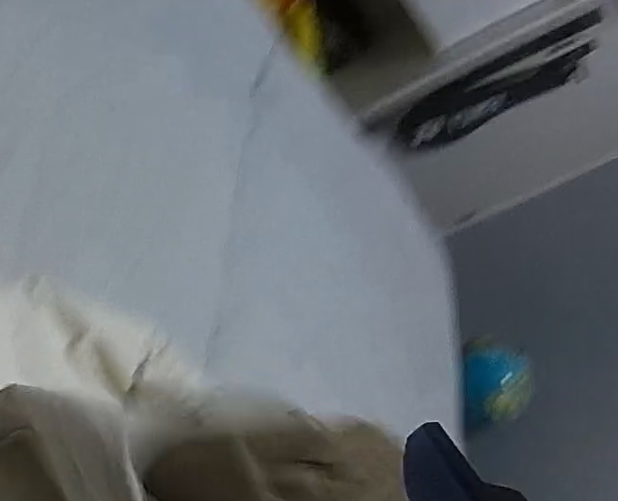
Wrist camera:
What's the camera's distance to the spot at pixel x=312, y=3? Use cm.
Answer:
181.4 centimeters.
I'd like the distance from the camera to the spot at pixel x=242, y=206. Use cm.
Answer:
58.4 centimeters.
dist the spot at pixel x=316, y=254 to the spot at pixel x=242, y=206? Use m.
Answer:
0.146 meters.
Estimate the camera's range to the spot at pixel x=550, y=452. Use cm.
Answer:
179.1 centimeters.
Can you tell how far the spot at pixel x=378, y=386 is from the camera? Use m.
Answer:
0.709 meters.
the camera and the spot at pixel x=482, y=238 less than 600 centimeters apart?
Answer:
Yes.
